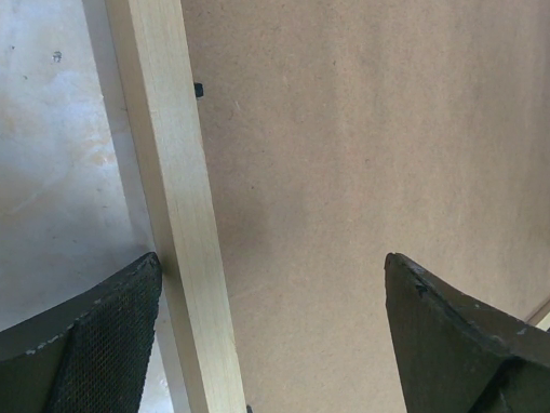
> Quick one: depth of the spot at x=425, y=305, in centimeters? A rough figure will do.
approx. 11 cm
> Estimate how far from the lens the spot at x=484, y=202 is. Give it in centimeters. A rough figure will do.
approx. 28 cm
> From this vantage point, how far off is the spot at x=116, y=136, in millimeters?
approx. 136 mm
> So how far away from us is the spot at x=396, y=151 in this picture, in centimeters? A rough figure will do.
approx. 22 cm
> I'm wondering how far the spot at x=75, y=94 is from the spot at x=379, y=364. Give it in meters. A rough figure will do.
approx. 0.19 m
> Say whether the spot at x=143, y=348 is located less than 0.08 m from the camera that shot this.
no
